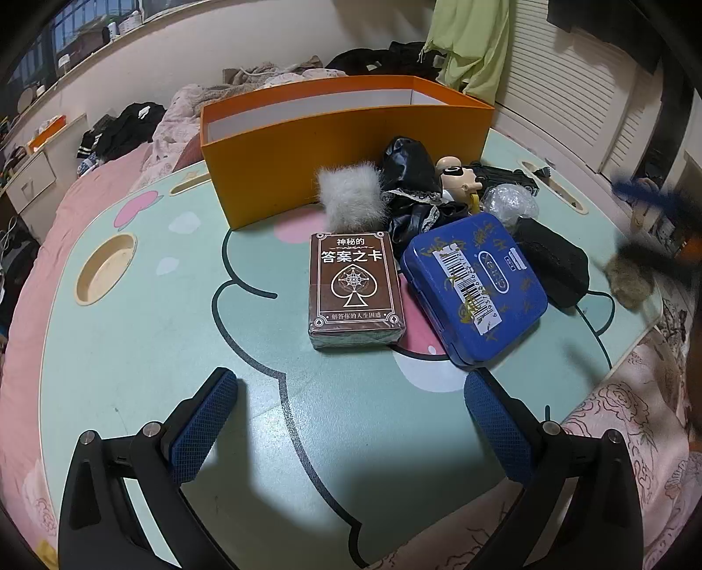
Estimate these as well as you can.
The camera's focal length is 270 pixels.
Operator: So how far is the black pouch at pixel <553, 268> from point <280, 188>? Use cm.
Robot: 17.4 cm
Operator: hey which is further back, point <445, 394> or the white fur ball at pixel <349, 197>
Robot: the white fur ball at pixel <349, 197>
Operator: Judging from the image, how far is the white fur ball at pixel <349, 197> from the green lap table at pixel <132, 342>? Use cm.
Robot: 15.8 cm
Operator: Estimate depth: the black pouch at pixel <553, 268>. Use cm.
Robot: 12.4 cm
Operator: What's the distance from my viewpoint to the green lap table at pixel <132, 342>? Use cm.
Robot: 12.8 cm
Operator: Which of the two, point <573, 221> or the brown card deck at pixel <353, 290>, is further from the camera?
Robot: point <573, 221>
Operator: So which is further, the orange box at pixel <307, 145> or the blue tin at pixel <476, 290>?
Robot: the orange box
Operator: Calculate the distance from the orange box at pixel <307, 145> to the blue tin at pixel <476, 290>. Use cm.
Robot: 12.3 cm
